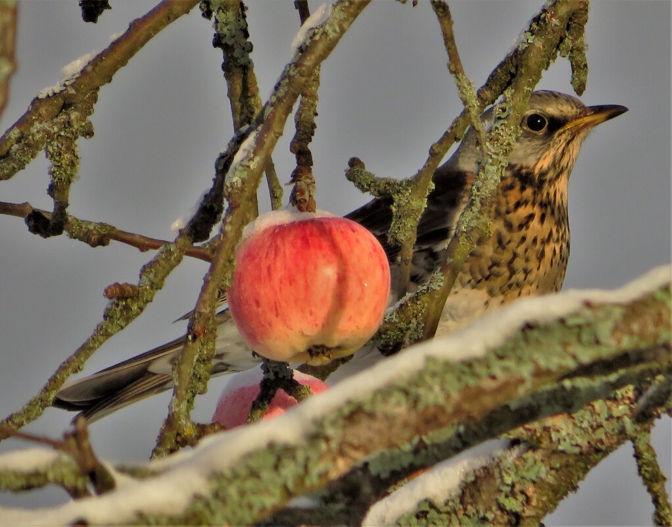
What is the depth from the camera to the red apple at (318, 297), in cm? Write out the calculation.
Edges: (228, 290), (390, 289)
Real size parallel to the image plane: about 5.9 cm
Size in pixels = sqrt((390 - 228)^2 + (290 - 289)^2) = 162 px
Focal length: about 12140 px
Depth = focal length * real size / size in pixels = 12140 * 5.9 / 162 = 442.1 cm
